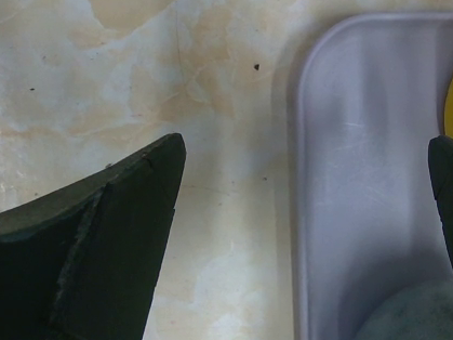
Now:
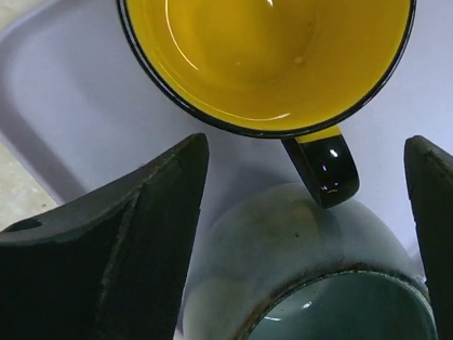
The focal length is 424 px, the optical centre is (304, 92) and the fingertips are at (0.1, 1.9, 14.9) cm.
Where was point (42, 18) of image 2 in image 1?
[375, 24]
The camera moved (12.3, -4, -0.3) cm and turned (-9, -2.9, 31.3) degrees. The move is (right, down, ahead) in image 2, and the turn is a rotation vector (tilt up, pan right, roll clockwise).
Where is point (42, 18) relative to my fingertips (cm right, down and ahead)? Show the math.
Same point in image 1: (375, 24)
Lens distortion: small
With the camera's turn undone = (375, 24) rotated by (9, 2.9, -31.3) degrees = (333, -79)
Shift in x = 333 - 42 = 291 px
Pixels from centre = 333 - 304 = 29 px
Depth = (focal length * move right - pixels from centre * move ahead) / shift = (424 * 12.3 - 29 * (-0.3)) / 291 = (5215.2 - (-8.7)) / 291 = 5223.9 / 291 = 18.0 cm
Right of the camera = (x - centre x) * depth / focal length = (42 - 304) * 18.0 / 424 = -11.1 cm
Down from the camera = (y - centre y) * depth / focal length = (18 - 92) * 18.0 / 424 = -3.1 cm
Offset = (right, down, depth) - fingertips = (-11.1, -3.1, 18.0) - (0.1, 1.9, 14.9) = (-11.2, -5.0, 3.1) cm
Would closing now pinch that exact spot? no
